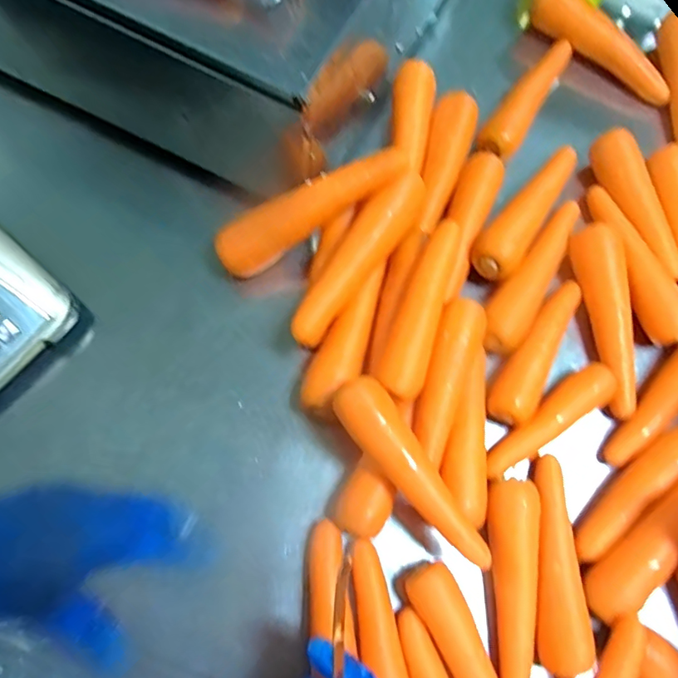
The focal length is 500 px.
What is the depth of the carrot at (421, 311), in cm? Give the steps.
Edge pixels: (458, 225), (390, 395)
True span ≈ 16.6 cm
Span in the image = √((458 − 390)² + (395 − 225)²) = 183 px
Distance = focal length × true span ÷ span in the image = 500 × 16.6 ÷ 183 = 45.4 cm
